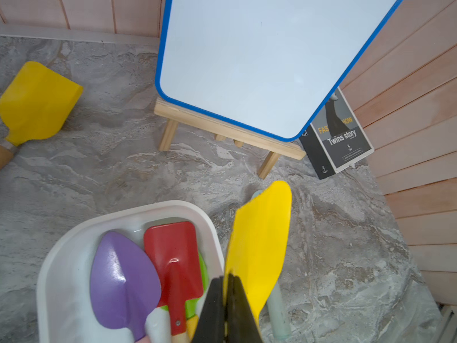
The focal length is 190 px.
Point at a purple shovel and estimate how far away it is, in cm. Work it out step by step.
Pixel: (124, 285)
Edge pixels: (90, 278), (160, 295)
Apparent span = √((160 − 90)² + (295 − 278)²) = 72 px
Actual span ≈ 7.8 cm
Distance from the camera = focal length × actual span / apparent span = 190 × 7.8 / 72 = 20.6 cm
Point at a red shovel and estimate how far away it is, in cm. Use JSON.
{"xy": [170, 239], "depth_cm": 24.5}
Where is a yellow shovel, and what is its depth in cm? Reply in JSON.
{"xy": [38, 99], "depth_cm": 23.6}
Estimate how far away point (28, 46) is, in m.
0.264
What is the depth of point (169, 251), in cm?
24.4
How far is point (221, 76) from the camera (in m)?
0.217
